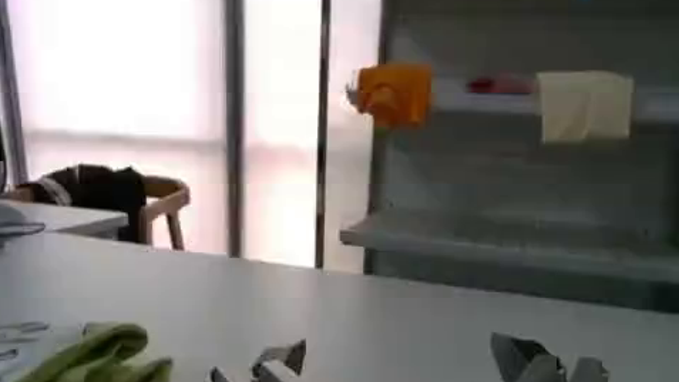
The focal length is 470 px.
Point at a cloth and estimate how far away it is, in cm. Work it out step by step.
Pixel: (582, 97)
Edges: (540, 106), (631, 106)
Apparent span = 631 - 540 = 91 px
Real span: about 19.5 cm
Distance from the camera = focal length * real span / apparent span = 470 * 19.5 / 91 = 100.7 cm
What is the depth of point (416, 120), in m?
1.139
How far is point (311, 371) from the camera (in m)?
0.412
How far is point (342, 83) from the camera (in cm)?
119.2
